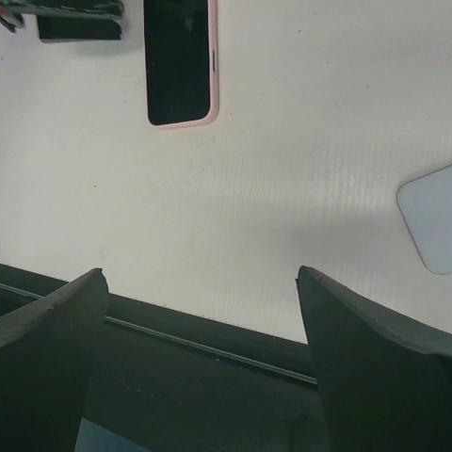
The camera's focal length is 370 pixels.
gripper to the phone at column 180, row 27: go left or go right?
left
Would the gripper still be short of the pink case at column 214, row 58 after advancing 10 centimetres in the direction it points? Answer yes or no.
yes
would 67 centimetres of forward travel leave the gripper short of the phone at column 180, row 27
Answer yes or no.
no
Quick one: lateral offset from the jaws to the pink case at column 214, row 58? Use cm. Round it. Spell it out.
one centimetre right
